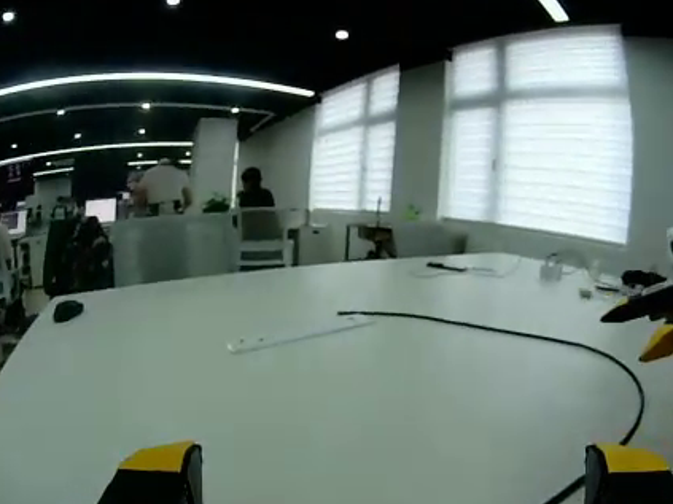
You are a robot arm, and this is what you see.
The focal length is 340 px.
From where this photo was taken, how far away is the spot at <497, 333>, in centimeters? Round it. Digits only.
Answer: 59
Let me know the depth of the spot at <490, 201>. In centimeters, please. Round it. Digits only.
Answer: 261
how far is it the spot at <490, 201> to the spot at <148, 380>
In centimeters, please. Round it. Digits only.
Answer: 277
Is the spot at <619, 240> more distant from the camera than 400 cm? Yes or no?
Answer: no
